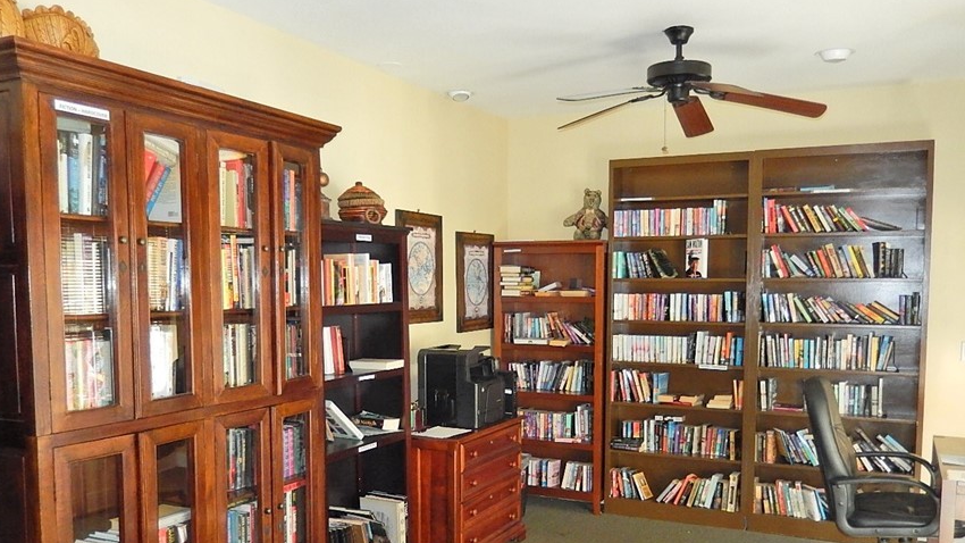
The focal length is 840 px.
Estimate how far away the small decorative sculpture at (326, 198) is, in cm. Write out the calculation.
Edges: (322, 169), (325, 220)
True size ≈ 22.4 cm
Size in pixels = √((325 − 322)² + (220 − 169)²) = 51 px
Depth = focal length × true size / size in pixels = 840 × 22.4 / 51 = 368.9 cm
